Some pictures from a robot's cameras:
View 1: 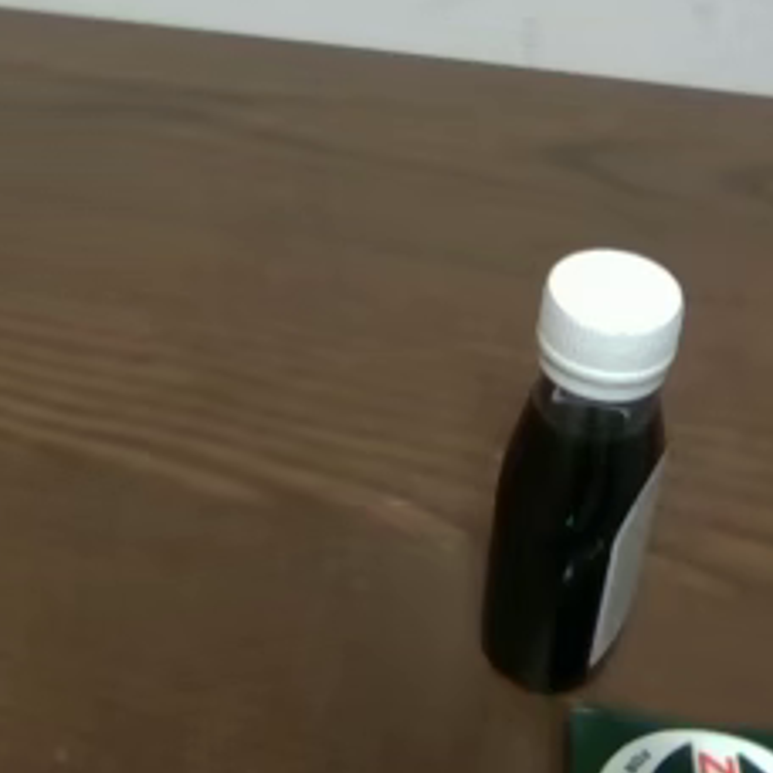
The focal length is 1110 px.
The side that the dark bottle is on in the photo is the right.
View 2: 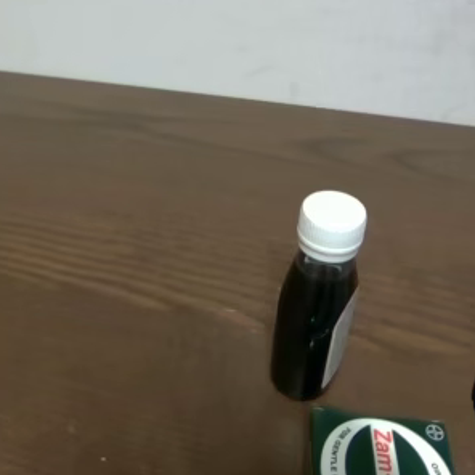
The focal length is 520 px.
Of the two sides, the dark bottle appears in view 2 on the right.
